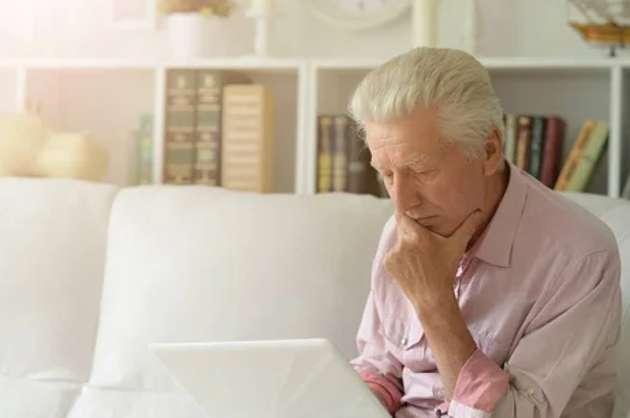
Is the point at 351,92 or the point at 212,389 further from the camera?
the point at 351,92

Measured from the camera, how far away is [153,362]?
2.28 m

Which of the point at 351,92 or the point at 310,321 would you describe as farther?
the point at 351,92

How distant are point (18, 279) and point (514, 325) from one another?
3.84 ft

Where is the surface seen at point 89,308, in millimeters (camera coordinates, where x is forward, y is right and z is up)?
(2408, -463, -204)

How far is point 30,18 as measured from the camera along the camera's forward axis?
3.42 m

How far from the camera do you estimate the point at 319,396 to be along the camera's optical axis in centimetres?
148

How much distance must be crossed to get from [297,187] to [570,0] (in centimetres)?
82

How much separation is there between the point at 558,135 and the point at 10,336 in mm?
1367

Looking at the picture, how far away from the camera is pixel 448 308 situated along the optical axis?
65.4 inches

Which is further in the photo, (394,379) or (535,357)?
(394,379)

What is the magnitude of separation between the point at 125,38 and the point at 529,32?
3.74 ft

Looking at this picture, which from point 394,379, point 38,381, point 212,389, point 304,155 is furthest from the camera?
point 304,155

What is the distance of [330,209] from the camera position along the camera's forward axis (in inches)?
90.3

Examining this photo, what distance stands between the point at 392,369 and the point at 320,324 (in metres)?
0.30

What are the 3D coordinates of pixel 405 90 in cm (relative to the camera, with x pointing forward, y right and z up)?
(169, 13, 17)

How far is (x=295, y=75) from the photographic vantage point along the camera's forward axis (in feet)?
10.5

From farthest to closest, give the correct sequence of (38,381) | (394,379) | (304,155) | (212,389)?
(304,155) > (38,381) > (394,379) > (212,389)

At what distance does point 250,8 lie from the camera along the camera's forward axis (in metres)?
3.20

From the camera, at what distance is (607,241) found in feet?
5.57

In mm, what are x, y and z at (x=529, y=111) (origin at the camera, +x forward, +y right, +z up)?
(3039, 559, 255)

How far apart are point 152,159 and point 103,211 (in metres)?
0.71

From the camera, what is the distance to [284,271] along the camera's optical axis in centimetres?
223
